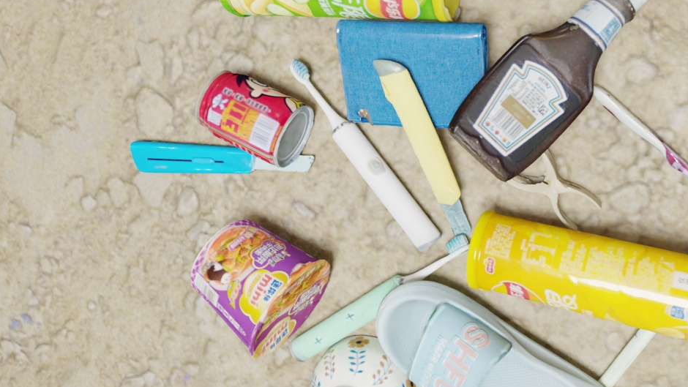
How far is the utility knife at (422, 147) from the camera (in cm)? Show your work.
Edge pixels: (383, 59), (469, 236)
Real size across the view ≈ 17.7 cm
Apparent size = √((469 − 383)² + (236 − 59)²) = 197 px
Focal length ≈ 670 px
Depth = focal length × real size / apparent size = 670 × 17.7 / 197 = 60.2 cm
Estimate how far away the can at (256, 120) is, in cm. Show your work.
Edge pixels: (204, 91), (306, 142)
Real size across the view ≈ 11.0 cm
Apparent size = √((306 − 204)² + (142 − 91)²) = 114 px
Depth = focal length × real size / apparent size = 670 × 11.0 / 114 = 64.6 cm
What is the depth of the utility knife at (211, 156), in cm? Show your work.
Edge pixels: (131, 156), (314, 156)
Real size across the view ≈ 18.8 cm
Apparent size = 314 − 131 = 183 px
Depth = focal length × real size / apparent size = 670 × 18.8 / 183 = 68.8 cm
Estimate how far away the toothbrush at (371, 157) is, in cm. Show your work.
Edge pixels: (291, 63), (431, 245)
Real size across the view ≈ 22.0 cm
Apparent size = √((431 − 291)² + (245 − 63)²) = 230 px
Depth = focal length × real size / apparent size = 670 × 22.0 / 230 = 64.1 cm
